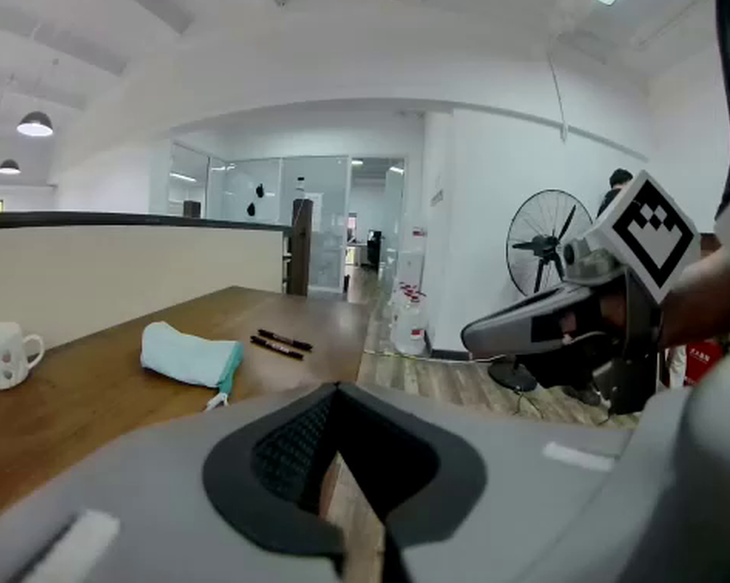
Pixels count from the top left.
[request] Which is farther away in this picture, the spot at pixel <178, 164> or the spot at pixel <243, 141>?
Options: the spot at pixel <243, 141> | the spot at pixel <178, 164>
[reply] the spot at pixel <243, 141>
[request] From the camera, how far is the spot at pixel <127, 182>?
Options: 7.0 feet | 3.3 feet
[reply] 7.0 feet
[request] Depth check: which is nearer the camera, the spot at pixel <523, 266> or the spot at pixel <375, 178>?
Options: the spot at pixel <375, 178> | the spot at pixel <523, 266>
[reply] the spot at pixel <523, 266>
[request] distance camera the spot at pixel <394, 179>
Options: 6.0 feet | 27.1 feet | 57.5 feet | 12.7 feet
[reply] 12.7 feet
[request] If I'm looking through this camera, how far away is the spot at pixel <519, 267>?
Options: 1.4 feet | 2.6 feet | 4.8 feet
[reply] 4.8 feet
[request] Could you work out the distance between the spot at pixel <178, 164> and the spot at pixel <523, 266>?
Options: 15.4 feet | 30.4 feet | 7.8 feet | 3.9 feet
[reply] 15.4 feet
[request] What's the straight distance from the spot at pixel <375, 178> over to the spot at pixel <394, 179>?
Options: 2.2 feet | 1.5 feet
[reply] 1.5 feet
